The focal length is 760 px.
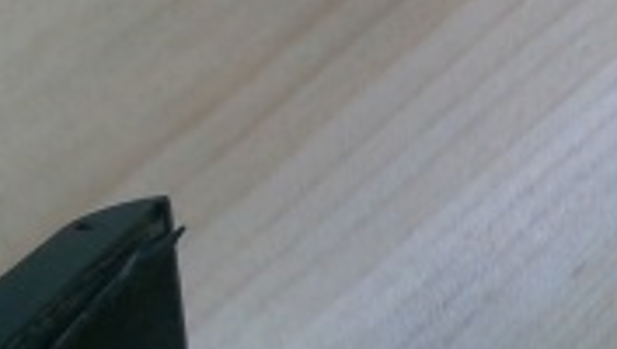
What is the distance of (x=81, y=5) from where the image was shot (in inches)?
7.63

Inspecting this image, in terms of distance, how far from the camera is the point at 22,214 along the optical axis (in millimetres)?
175

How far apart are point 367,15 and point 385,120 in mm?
28

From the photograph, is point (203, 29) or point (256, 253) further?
point (203, 29)

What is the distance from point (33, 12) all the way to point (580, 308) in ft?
0.48

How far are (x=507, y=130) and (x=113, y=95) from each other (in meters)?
0.09

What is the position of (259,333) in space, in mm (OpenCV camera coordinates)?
(-9, 32, 154)

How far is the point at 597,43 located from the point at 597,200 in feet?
0.12

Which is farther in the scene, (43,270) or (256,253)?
(256,253)

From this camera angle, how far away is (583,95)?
0.16m

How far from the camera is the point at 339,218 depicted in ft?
0.52

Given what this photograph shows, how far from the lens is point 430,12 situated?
0.573ft

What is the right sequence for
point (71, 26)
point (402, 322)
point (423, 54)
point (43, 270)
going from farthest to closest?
point (71, 26)
point (423, 54)
point (402, 322)
point (43, 270)

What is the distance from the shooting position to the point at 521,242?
0.15 metres

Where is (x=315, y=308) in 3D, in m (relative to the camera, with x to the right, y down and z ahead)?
(0.002, 0.027, 0.154)

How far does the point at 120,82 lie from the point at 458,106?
78mm

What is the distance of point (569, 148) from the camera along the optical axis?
155mm

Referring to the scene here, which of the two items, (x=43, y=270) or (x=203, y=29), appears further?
(x=203, y=29)

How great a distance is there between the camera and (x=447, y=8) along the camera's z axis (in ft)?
0.57

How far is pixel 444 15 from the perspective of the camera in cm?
17.3

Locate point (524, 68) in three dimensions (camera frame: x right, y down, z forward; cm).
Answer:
(4.9, -2.4, 16.5)

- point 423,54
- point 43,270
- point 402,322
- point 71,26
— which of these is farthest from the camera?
point 71,26

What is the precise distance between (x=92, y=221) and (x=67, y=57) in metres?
0.11
